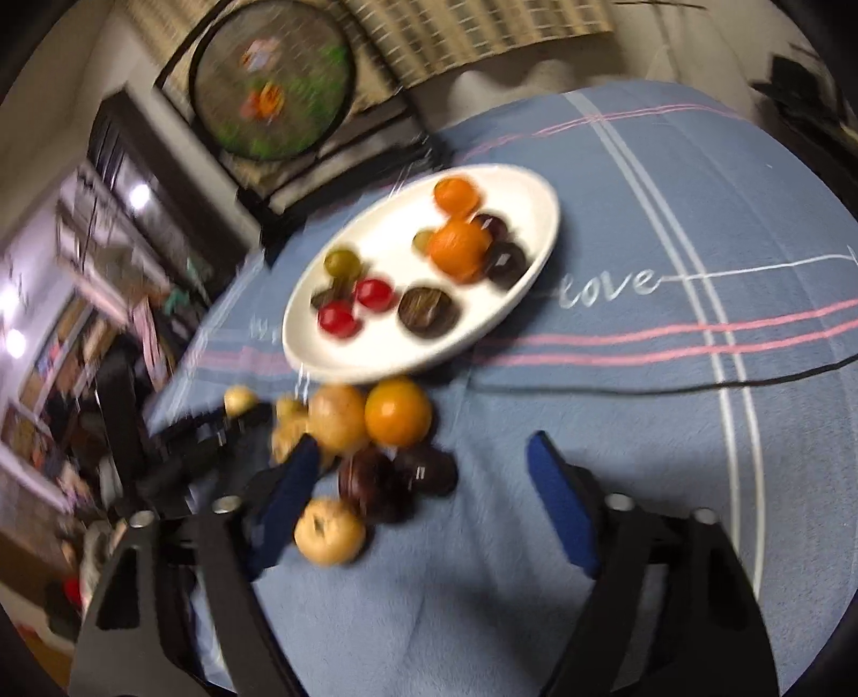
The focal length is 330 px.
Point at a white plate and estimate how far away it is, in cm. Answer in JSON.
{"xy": [382, 349], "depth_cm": 24.0}
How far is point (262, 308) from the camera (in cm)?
41.1
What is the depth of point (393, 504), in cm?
15.1
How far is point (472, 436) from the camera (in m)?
0.17
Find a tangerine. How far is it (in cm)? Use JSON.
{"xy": [457, 247], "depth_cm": 21.1}
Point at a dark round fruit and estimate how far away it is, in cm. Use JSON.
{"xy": [508, 265], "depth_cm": 19.3}
